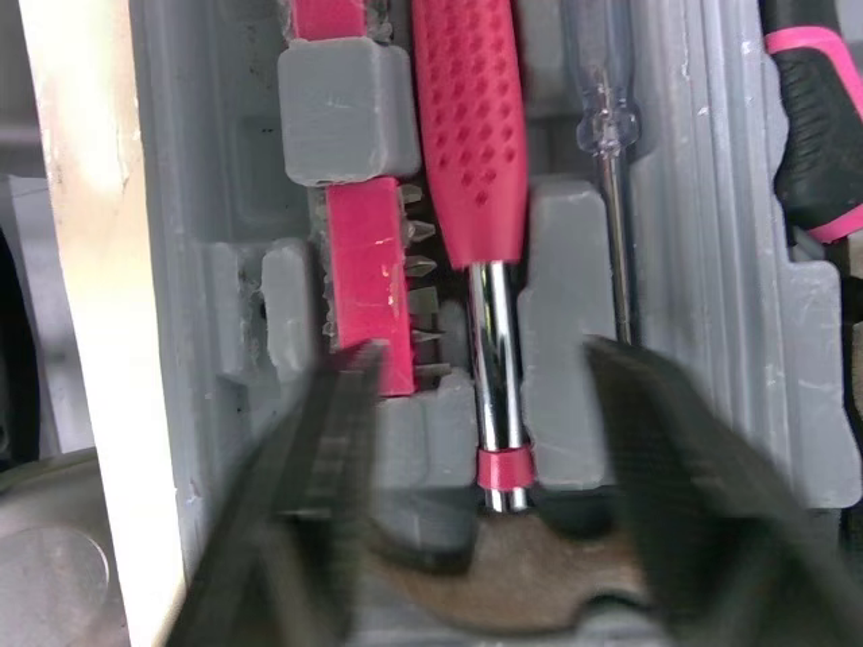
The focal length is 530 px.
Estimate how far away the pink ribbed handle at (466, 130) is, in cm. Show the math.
Physical span: about 2.1 cm
Edges: (422, 135), (524, 125)
Span in the image = sqrt((524 - 422)^2 + (135 - 125)^2) = 102 px
Distance from the camera = focal length * physical span / span in the image = 530 * 2.1 / 102 = 10.9 cm
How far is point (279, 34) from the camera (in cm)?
11.8
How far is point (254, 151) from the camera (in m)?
0.120
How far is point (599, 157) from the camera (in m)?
0.111
